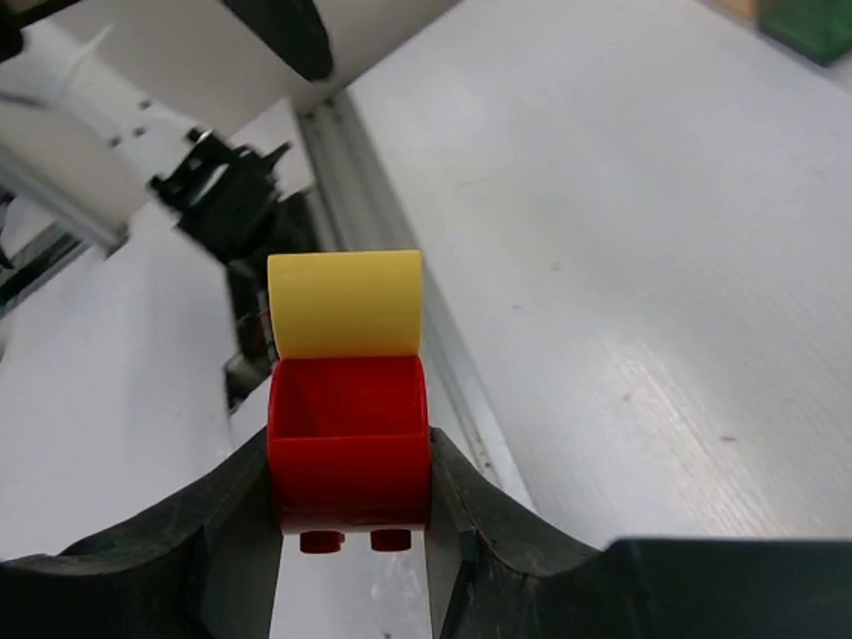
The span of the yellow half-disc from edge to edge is 1.2 in.
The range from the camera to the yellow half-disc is 4.9 in.
